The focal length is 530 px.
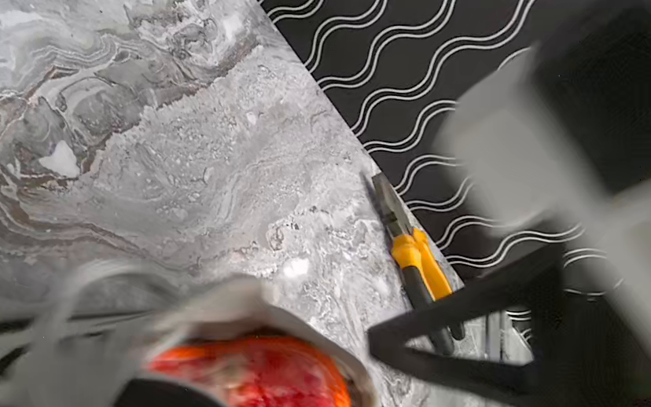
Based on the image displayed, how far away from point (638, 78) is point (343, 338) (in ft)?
0.939

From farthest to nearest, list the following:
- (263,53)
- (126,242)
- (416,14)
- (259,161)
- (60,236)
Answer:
1. (416,14)
2. (263,53)
3. (259,161)
4. (126,242)
5. (60,236)

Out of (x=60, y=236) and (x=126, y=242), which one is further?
(x=126, y=242)

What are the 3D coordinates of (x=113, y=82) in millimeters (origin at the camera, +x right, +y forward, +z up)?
(-126, 301, 66)

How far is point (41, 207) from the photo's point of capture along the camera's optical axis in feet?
0.741

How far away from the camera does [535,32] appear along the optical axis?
51.6 cm

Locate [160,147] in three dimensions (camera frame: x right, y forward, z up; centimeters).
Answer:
(-10.1, 31.1, 3.1)

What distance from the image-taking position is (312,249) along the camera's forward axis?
15.65 inches

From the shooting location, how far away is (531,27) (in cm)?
51.5

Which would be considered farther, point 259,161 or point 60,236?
point 259,161

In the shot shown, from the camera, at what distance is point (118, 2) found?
13.23 inches

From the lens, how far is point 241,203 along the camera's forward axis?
35.2cm

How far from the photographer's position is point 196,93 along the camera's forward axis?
0.363 meters

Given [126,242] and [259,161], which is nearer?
[126,242]

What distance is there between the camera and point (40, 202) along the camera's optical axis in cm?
22.6

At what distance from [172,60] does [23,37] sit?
11.0cm

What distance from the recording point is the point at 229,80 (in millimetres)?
405

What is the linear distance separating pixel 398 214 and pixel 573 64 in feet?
1.294

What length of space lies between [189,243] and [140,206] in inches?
1.43

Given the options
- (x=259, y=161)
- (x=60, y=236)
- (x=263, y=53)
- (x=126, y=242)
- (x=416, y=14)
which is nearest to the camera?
(x=60, y=236)

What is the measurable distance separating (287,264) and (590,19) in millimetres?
264

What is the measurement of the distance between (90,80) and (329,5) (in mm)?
302

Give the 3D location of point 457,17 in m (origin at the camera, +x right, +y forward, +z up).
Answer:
(0.106, 0.522, 0.148)
